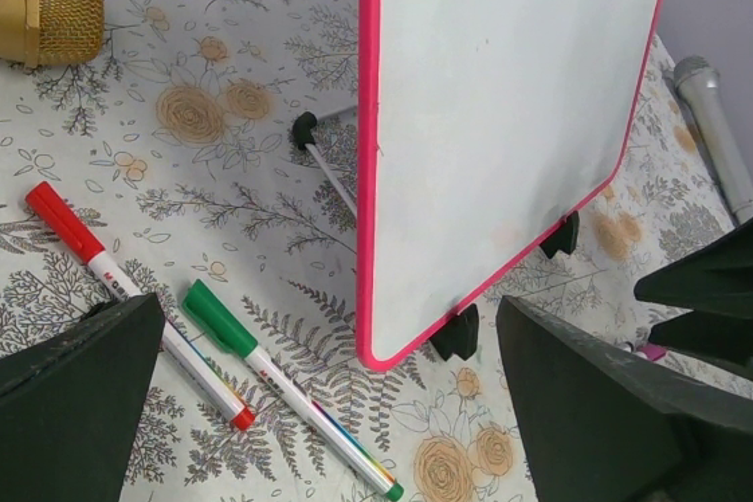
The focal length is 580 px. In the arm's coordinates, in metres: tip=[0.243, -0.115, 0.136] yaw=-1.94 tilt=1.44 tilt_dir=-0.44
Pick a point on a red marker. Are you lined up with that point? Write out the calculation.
Red marker: pixel (43, 199)
Spot straight below the gripper: (177, 416)
Error right in the picture ≈ -0.074 m
Error up in the picture ≈ 0.080 m
Picture right, in the arm's axes = (cos(yaw), sin(yaw)) = (cos(-1.94), sin(-1.94)) = (-0.361, -0.933)
Picture up, in the arm's axes = (-sin(yaw), cos(yaw)) = (0.933, -0.361)
Move = error right * picture right + error up * picture up = -0.074 * (-0.361, -0.933) + 0.080 * (0.933, -0.361) = (0.101, 0.040) m
Target = tip + move = (0.243, -0.115) + (0.101, 0.040) = (0.344, -0.075) m
Length of the move = sqrt(0.101^2 + 0.040^2) = 0.109 m
Lined up (within 0.02 m)? 0.109 >= 0.02, so no
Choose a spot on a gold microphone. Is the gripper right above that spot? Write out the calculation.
Gold microphone: pixel (11, 7)
Spot straight below the gripper: (177, 416)
Error right in the picture ≈ -0.108 m
Error up in the picture ≈ 0.150 m
Picture right, in the arm's axes = (cos(yaw), sin(yaw)) = (cos(-1.94), sin(-1.94)) = (-0.361, -0.933)
Picture up, in the arm's axes = (-sin(yaw), cos(yaw)) = (0.933, -0.361)
Move = error right * picture right + error up * picture up = -0.108 * (-0.361, -0.933) + 0.150 * (0.933, -0.361) = (0.179, 0.047) m
Target = tip + move = (0.243, -0.115) + (0.179, 0.047) = (0.422, -0.068) m
Length of the move = sqrt(0.179^2 + 0.047^2) = 0.185 m
Lined up (within 0.02 m)? 0.185 >= 0.02, so no
